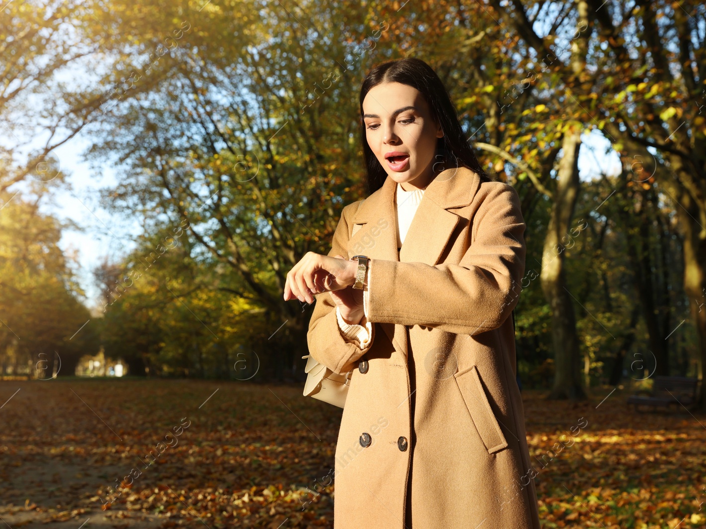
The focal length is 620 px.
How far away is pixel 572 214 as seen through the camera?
15.0 meters

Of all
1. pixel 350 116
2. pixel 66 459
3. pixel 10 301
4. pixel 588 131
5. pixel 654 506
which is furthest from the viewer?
pixel 10 301

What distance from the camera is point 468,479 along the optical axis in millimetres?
1726

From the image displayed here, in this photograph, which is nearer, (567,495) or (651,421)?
(567,495)

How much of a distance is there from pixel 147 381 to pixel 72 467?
31.0 metres

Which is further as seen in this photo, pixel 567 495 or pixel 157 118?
pixel 157 118

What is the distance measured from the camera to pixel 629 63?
31.7ft

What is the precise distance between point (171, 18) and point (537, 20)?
26.7 feet

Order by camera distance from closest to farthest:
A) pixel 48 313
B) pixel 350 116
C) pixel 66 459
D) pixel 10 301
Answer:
pixel 66 459
pixel 350 116
pixel 10 301
pixel 48 313

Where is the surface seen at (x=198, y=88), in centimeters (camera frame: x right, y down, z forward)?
(-385, -438, 1541)

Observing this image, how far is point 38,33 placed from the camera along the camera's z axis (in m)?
14.3

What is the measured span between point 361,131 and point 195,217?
15.0 meters

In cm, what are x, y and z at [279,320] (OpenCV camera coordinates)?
(-277, 209, 2331)

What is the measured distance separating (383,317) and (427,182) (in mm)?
652

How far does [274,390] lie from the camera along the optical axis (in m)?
25.9

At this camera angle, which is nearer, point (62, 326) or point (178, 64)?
point (178, 64)

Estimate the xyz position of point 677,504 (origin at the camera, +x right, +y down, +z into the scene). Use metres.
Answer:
(3.32, 2.45, 6.40)

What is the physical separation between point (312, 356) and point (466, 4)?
1217cm

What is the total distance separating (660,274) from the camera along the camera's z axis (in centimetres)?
3340

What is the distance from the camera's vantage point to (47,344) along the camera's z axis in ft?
144

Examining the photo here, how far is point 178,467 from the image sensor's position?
28.9ft

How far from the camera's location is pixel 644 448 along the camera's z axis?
387 inches

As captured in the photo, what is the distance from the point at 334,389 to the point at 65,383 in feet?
126
